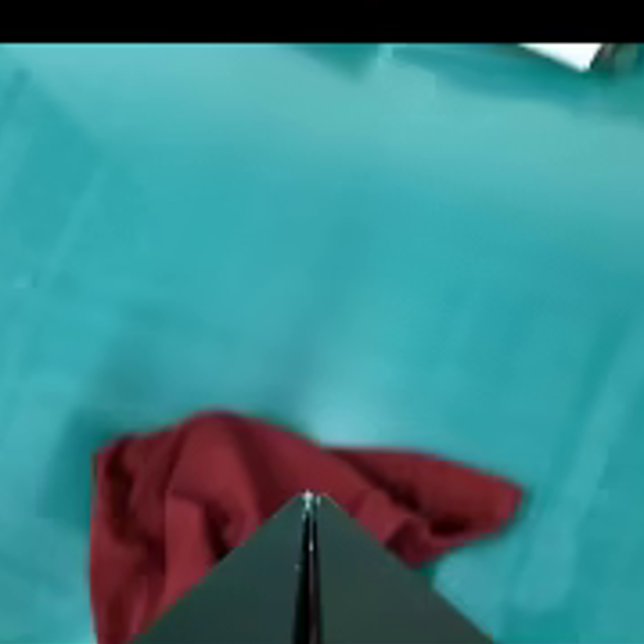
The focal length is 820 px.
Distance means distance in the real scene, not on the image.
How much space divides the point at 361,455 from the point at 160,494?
0.133m

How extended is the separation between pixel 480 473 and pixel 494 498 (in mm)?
17

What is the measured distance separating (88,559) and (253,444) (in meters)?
0.132

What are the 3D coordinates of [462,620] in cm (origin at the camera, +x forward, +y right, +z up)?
(11.0, 1.9, -4.0)

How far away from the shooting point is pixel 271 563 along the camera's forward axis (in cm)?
12.8

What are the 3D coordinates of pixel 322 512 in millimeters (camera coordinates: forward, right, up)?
(155, 0, -36)

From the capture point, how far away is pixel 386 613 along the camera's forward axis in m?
0.110

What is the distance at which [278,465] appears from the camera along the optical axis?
20.14 inches

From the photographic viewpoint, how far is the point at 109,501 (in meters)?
0.519

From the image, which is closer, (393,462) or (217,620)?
(217,620)

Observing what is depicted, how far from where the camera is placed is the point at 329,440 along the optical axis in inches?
20.68

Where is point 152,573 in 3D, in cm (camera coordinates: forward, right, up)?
(49.8, -10.5, -15.7)

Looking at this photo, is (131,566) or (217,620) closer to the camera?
(217,620)

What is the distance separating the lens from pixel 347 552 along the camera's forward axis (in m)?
0.134

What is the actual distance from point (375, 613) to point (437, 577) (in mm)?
393

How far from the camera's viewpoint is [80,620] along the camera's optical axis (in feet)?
1.677

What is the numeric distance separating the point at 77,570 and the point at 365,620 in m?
0.464

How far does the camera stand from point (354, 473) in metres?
0.500

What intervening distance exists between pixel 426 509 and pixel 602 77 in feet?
1.019

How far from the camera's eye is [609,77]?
574mm
